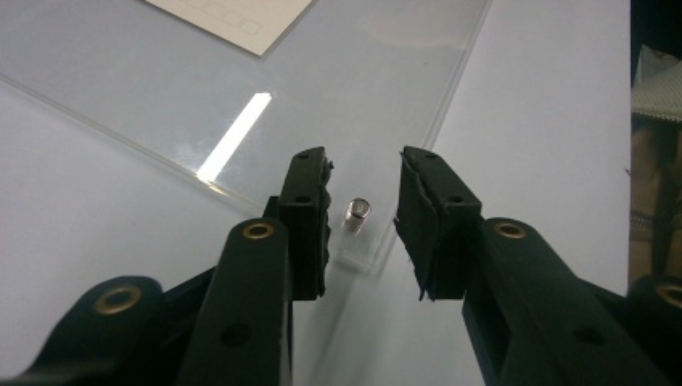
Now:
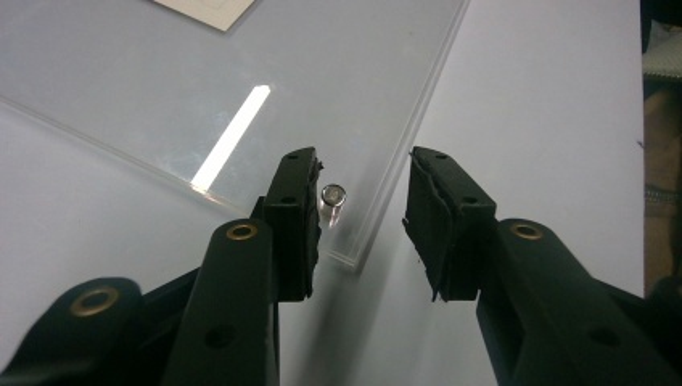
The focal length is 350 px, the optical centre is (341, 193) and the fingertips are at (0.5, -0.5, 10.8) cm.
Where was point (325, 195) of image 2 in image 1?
[352, 208]
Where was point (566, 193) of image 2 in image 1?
[562, 212]
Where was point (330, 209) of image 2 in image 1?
[357, 221]
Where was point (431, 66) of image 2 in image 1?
[443, 95]
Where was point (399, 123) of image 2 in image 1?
[413, 142]
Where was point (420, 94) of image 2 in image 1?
[432, 118]
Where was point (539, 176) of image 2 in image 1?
[538, 196]
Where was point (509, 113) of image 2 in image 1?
[512, 139]
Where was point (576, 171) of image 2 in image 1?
[570, 193]
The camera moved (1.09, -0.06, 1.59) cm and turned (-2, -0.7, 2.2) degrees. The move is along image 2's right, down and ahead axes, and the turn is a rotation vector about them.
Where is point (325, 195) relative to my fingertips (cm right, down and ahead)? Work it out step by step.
Same point in image 1: (352, 208)
Lens distortion: small
Corrected for the turn = (352, 208) rotated by (2, 0.7, -2.2) degrees = (357, 195)
Disparity in x = 357 − 325 = 32 px
Pixels from centre = 357 − 341 = 16 px
Depth = (focal length × move right − pixels from centre × move ahead) ÷ disparity = (350 × 1.09 − 16 × 1.59) ÷ 32 = (381.5 − 25.44) ÷ 32 = 356.06 ÷ 32 = 11.1 cm
Right of the camera = (x − centre x) × depth ÷ focal length = (325 − 341) × 11.1 ÷ 350 = -0.5 cm
Down from the camera = (y − centre y) × depth ÷ focal length = (195 − 193) × 11.1 ÷ 350 = 0.1 cm
From the fingertips = (right, down, depth) − fingertips = (-0.5, 0.1, 11.1) − (0.5, -0.5, 10.8) = (-1.0, 0.6, 0.3) cm
Would closing now pinch that exact spot? yes
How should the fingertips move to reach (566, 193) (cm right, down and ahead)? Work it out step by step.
Same point in image 1: (562, 212)
Lens distortion: small
Corrected for the turn = (562, 212) rotated by (2, 0.7, -2.2) degrees = (568, 191)
Disparity in x = 568 − 566 = 2 px, too small to triangulate
Depth by eye ≈ 13.6 cm
Right of the camera ≈ 8.9 cm
Down from the camera ≈ 0.0 cm
From the fingertips = (right, down, depth) − fingertips = (8.9, 0.0, 13.6) − (0.5, -0.5, 10.8) = (8.4, 0.5, 2.8) cm
Would closing now pinch that exact spot? no
